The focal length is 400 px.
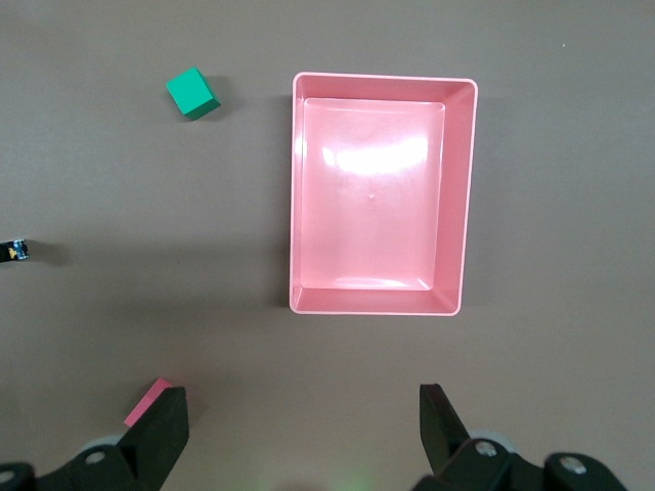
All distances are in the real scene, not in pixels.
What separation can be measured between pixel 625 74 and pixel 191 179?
69.3cm

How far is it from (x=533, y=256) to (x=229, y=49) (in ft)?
1.902

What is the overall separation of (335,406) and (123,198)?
489 millimetres

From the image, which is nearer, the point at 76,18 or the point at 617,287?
the point at 76,18

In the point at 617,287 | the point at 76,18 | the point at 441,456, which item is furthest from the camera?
the point at 617,287

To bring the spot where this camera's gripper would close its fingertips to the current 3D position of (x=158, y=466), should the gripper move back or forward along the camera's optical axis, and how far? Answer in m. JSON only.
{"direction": "back", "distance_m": 0.038}

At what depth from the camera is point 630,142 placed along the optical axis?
625mm

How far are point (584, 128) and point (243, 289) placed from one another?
1.978ft

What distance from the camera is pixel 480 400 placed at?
0.688 meters

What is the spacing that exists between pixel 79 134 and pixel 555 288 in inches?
31.58

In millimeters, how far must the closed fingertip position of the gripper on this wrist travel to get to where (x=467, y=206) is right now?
442

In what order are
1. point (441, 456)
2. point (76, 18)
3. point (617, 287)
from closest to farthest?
1. point (441, 456)
2. point (76, 18)
3. point (617, 287)

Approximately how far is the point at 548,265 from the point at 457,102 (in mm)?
310

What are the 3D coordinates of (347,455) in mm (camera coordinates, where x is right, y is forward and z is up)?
(31, 698, -370)

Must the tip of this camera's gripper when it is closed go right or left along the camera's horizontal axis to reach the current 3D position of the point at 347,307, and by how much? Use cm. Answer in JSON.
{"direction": "right", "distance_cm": 3.6}

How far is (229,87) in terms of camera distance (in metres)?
0.597

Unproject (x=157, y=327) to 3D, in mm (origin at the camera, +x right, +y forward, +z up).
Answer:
(-286, 653, -134)

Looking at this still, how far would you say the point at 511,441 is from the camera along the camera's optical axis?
2.303 feet

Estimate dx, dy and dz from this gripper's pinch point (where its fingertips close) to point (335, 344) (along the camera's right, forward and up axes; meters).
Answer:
(0.020, 0.502, -0.103)

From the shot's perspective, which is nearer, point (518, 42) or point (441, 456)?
point (441, 456)

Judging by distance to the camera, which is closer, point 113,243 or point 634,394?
point 113,243

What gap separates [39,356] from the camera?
65.6cm

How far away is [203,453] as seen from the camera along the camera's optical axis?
69.1 cm

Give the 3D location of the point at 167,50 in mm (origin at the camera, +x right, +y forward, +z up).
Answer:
(-243, 586, 294)

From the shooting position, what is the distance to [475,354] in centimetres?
67.4

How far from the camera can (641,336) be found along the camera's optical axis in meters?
0.677

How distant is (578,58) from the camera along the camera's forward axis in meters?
0.602
